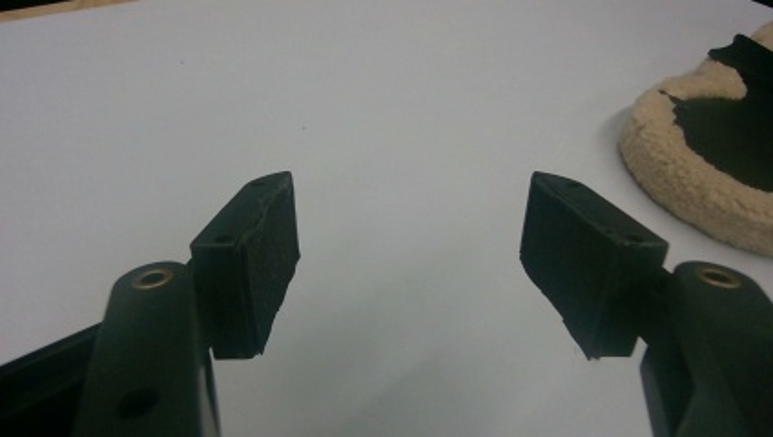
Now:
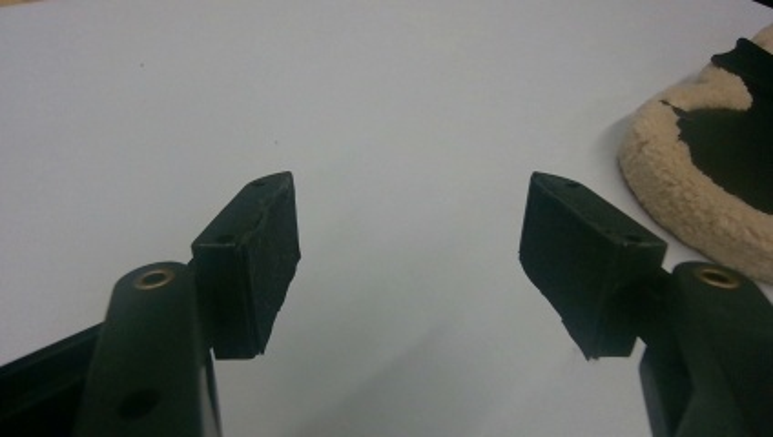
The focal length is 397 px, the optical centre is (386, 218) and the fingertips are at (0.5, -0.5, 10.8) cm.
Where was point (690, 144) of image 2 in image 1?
[684, 128]
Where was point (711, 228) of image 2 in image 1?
[703, 202]
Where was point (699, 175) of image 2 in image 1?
[691, 155]
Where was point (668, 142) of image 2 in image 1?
[663, 126]
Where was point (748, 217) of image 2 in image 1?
[736, 191]
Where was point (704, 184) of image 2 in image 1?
[696, 163]
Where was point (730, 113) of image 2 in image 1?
[725, 102]
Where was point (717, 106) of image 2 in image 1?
[713, 95]
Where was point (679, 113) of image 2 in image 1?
[675, 102]
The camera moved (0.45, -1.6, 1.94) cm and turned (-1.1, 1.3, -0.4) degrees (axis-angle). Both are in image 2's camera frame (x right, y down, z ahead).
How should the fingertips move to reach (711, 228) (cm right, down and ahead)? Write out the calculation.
Same point in image 1: (703, 202)
Lens distortion: small
Without the rotation = (703, 202) rotated by (1.1, -1.3, 0.4) degrees = (689, 197)
Shift in y = 197 - 228 = -31 px
Pixels from centre = 197 - 218 = -21 px
Depth = (focal length * move down - pixels from centre * move ahead) / shift = (397 * (-1.6) - (-21) * 1.94) / (-31) = (-635.2 - (-40.74)) / (-31) = -594.46 / (-31) = 19.2 cm
Right of the camera ~ 15.9 cm
Down from the camera ~ 0.5 cm
Offset = (right, down, depth) - fingertips = (15.9, 0.5, 19.2) - (0.5, -0.5, 10.8) = (15.4, 1.0, 8.4) cm
Between the fingers? no
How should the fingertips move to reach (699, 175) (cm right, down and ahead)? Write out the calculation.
Same point in image 1: (691, 155)
Lens distortion: small
Without the rotation = (691, 155) rotated by (1.1, -1.3, 0.4) degrees = (678, 150)
Shift in y = 150 - 175 = -25 px
Pixels from centre = 150 - 218 = -68 px
Depth = (focal length * move down - pixels from centre * move ahead) / shift = (397 * (-1.6) - (-68) * 1.94) / (-25) = (-635.2 - (-131.92)) / (-25) = -503.28 / (-25) = 20.1 cm
Right of the camera ~ 16.0 cm
Down from the camera ~ -2.2 cm
Offset = (right, down, depth) - fingertips = (16.0, -2.2, 20.1) - (0.5, -0.5, 10.8) = (15.5, -1.7, 9.3) cm
Between the fingers? no
